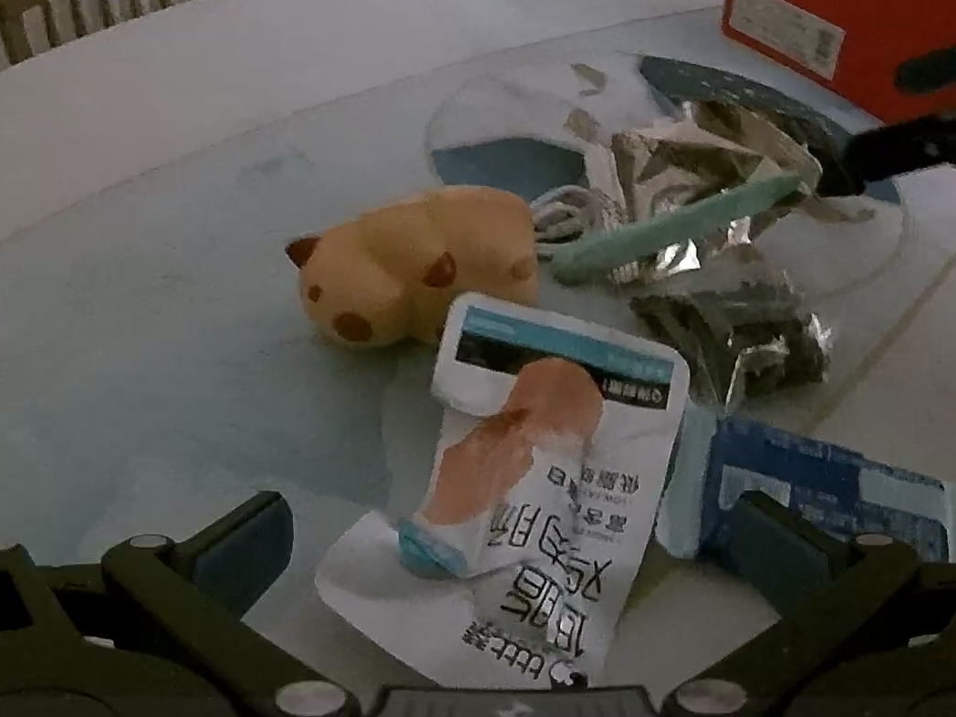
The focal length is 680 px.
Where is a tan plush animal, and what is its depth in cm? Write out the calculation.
Position in the image: (400, 265)
Edges: (305, 313), (535, 231)
Span in the image = √((535 − 305)² + (313 − 231)²) = 244 px
True span ≈ 7.3 cm
Depth = focal length × true span ÷ span in the image = 680 × 7.3 ÷ 244 = 20.3 cm
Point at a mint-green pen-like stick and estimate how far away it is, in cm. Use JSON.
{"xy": [684, 219], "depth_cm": 23.4}
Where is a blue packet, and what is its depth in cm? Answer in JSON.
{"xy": [820, 493], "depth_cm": 16.6}
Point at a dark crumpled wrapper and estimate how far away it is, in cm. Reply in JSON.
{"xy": [738, 327], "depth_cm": 19.7}
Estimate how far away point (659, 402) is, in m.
0.193
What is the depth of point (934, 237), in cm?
28.7
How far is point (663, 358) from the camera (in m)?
0.199
